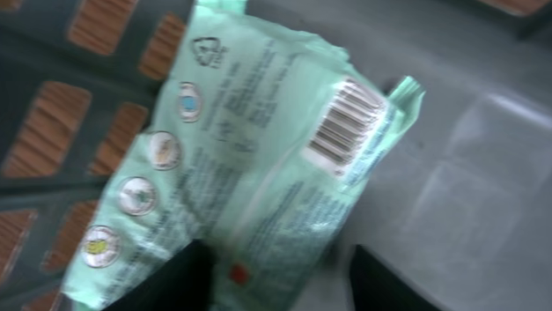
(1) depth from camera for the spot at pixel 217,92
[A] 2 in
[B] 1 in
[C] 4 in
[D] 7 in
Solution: [C]
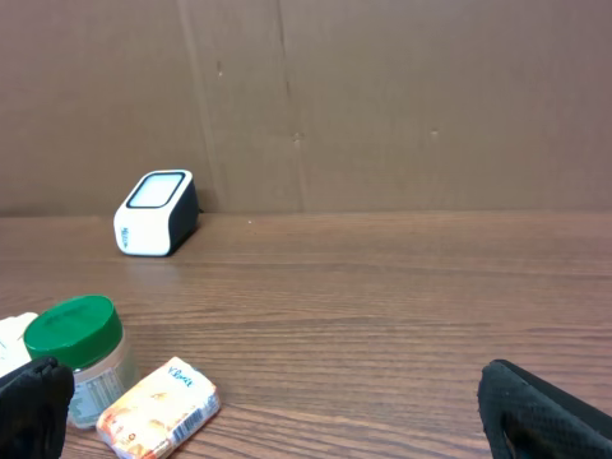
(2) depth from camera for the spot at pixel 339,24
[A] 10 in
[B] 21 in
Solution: [B]
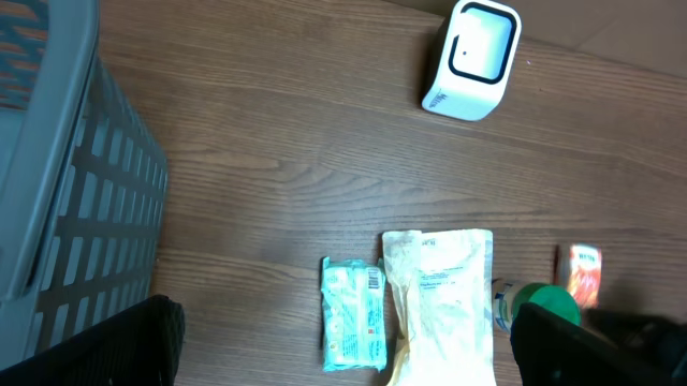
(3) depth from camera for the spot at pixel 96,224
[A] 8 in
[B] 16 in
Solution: [A]
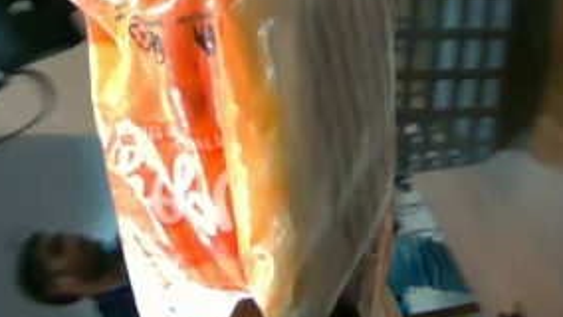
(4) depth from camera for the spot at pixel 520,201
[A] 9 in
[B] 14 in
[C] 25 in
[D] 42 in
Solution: [C]
